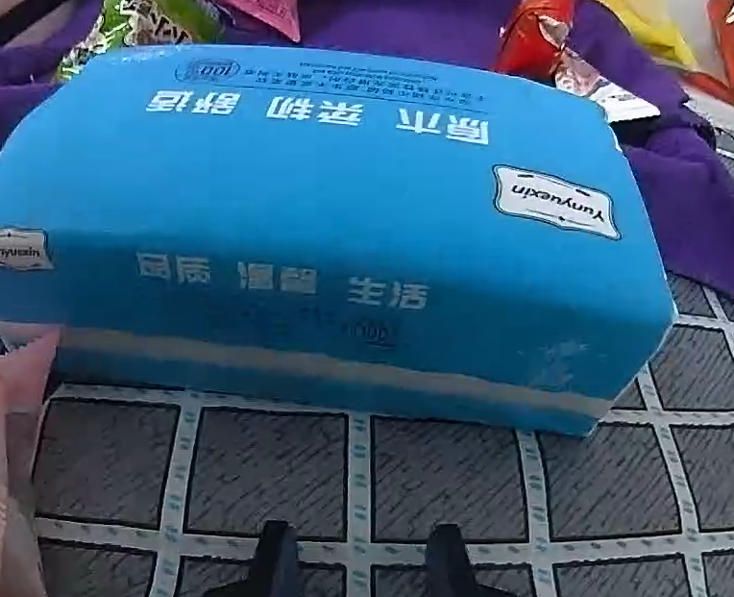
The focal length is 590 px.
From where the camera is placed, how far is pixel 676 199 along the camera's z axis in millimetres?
180

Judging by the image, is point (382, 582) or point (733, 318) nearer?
point (382, 582)

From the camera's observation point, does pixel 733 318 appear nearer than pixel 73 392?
No

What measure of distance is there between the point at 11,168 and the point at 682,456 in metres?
0.184

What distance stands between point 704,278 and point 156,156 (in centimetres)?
18.1

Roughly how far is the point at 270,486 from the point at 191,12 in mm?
217

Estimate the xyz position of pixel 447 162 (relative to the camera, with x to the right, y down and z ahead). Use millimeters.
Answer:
(16, -28, 119)

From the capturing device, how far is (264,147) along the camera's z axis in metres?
0.119

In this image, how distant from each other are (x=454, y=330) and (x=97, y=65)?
121 mm

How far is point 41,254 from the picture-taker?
0.353 feet

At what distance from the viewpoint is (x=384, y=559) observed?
11.9cm

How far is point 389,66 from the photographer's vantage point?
0.146 m

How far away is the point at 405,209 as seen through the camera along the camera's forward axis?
0.363ft

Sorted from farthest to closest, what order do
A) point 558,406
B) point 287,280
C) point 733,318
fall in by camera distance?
point 733,318 → point 558,406 → point 287,280

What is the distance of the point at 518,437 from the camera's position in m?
0.142

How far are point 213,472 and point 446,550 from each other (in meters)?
0.058

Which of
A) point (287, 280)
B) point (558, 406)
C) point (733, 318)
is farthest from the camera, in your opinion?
point (733, 318)

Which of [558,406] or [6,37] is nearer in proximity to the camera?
[558,406]

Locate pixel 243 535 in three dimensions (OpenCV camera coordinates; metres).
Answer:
(-0.027, 0.051, 0.120)

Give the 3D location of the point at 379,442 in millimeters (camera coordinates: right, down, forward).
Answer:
(3, 34, 139)

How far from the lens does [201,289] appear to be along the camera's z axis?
0.368 ft

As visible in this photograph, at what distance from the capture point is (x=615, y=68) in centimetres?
25.9

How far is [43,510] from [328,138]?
106mm
